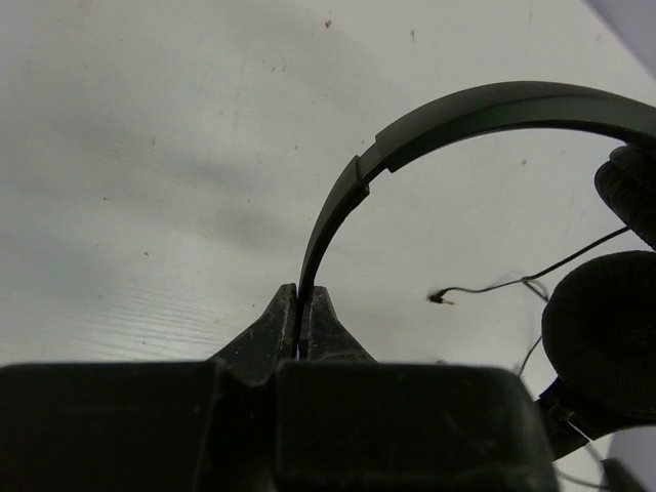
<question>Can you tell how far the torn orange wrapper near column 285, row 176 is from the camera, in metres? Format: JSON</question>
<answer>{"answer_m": null}</answer>
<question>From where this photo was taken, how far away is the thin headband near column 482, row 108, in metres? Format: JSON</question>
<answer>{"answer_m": 0.094}</answer>
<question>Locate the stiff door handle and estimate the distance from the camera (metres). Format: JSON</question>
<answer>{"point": null, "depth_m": null}</answer>
